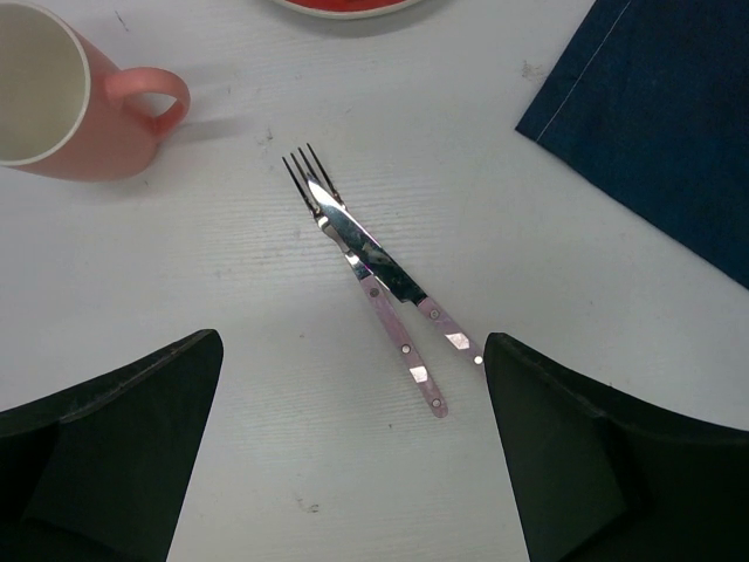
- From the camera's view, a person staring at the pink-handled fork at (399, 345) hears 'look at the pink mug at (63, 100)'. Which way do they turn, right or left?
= left
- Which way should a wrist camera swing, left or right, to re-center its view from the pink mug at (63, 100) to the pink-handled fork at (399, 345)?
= right
